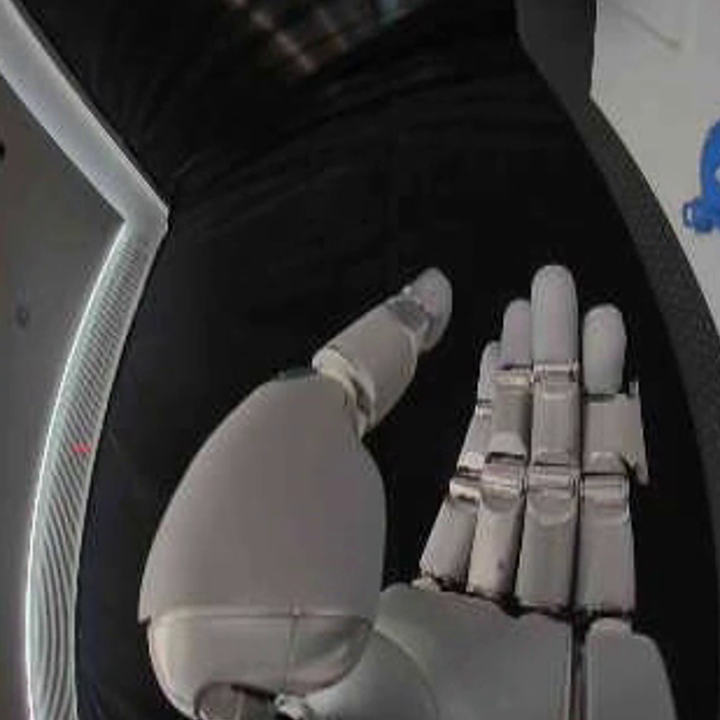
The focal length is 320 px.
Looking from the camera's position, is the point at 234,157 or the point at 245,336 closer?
the point at 245,336

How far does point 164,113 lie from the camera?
45.88 inches

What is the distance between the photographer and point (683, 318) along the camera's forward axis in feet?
0.553

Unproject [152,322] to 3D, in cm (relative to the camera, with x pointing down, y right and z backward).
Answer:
(-15.4, -94.1, -128.7)

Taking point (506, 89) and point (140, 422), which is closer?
point (506, 89)

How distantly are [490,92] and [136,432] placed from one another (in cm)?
156.6

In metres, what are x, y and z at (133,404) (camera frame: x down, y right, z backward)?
(0.124, -0.975, -1.179)

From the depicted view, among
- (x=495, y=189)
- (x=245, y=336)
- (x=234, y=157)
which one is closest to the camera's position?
(x=495, y=189)

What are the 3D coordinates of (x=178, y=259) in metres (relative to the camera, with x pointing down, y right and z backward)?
(-0.381, -0.840, -1.333)

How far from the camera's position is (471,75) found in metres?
0.822

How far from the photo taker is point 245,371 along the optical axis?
853 millimetres

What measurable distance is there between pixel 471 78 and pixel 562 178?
46.1 cm

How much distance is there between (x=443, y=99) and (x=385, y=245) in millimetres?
467

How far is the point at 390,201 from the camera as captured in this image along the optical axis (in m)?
0.795

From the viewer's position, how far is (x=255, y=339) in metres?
0.873

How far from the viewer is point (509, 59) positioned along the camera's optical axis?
75.3 cm

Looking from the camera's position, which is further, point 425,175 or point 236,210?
point 236,210

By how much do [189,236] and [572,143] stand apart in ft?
4.872

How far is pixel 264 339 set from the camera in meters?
0.854

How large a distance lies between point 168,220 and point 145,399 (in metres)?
0.917

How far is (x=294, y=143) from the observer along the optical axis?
3.714 feet

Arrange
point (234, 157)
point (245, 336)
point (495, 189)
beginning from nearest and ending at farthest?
point (495, 189) → point (245, 336) → point (234, 157)

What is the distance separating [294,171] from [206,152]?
0.617m
